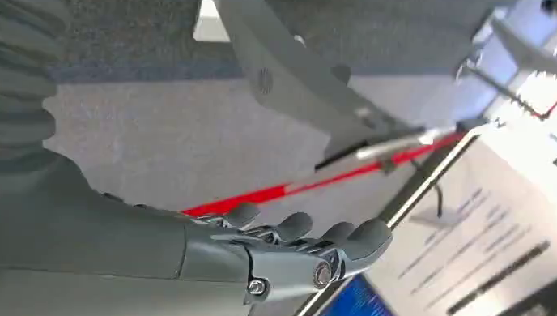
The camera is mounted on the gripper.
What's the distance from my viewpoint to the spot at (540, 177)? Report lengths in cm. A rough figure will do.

456

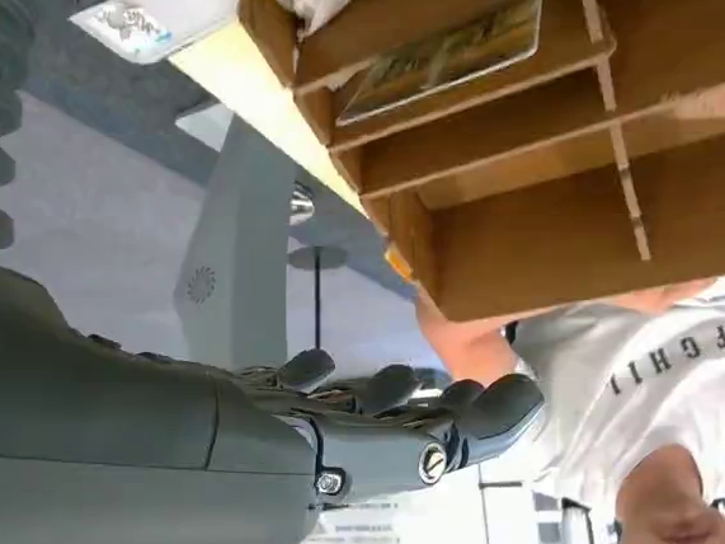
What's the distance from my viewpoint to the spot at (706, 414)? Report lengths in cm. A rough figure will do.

81

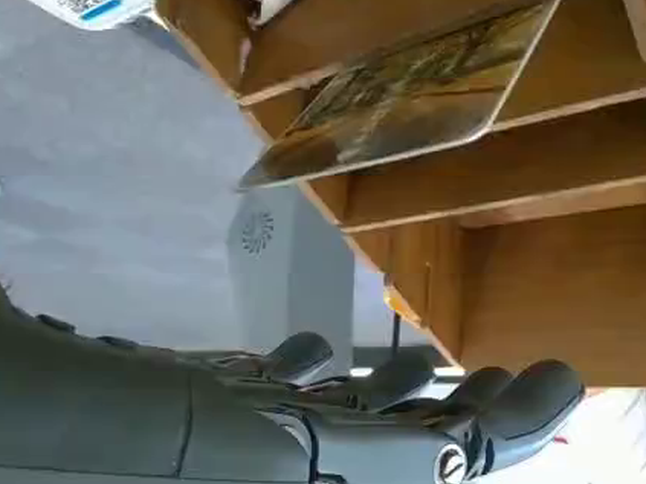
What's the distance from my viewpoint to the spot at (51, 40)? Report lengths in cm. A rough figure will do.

176

